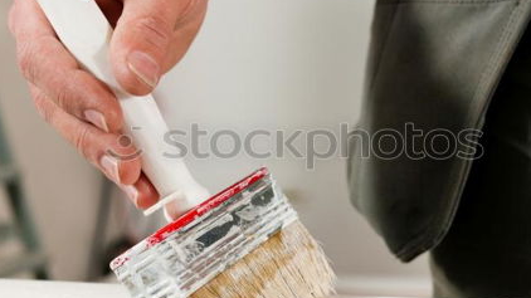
The Euclidean distance from the white brush handle @ (96, 59) to the spot at pixel (178, 237) measures 11 centimetres.
Measured point to point, the metal ferrule @ (203, 247) and the spot at pixel (485, 79) are 21 centimetres apart.
The spot at pixel (432, 37) lies at a distance from the spot at pixel (477, 79) of about 5 centimetres.
In camera coordinates, the metal ferrule @ (203, 247) has a depth of 69 centimetres.
In camera coordinates, the white brush handle @ (96, 59) has a depth of 70 centimetres.
